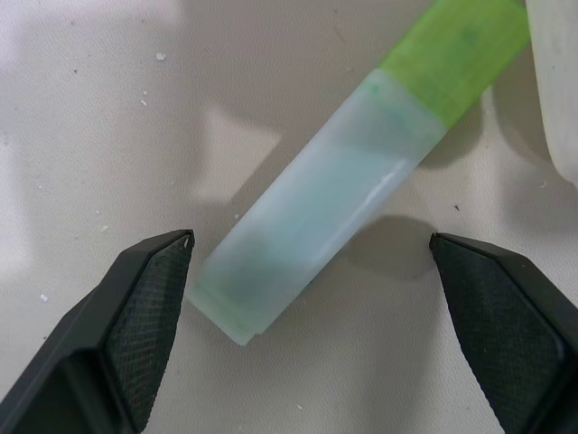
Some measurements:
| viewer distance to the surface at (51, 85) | 0.104 metres |
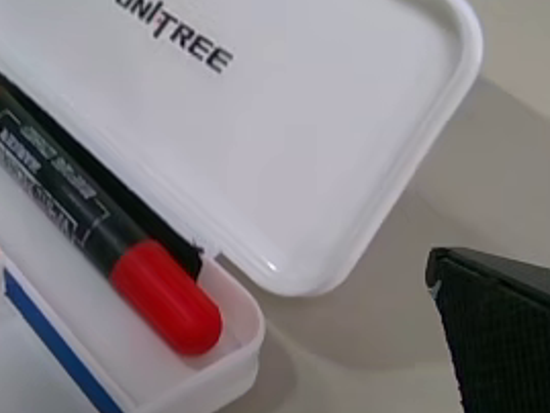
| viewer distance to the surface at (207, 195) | 0.208 metres |
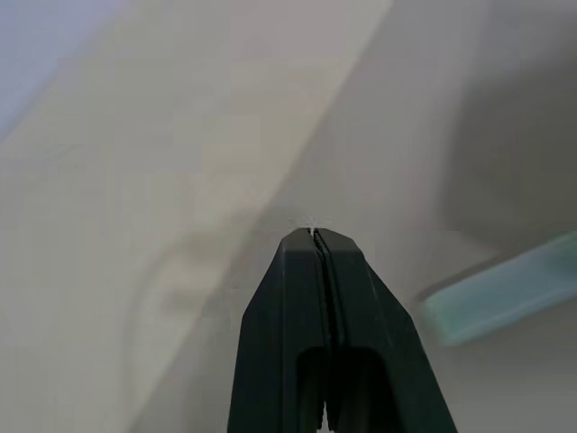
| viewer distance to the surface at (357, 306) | 0.064 metres |
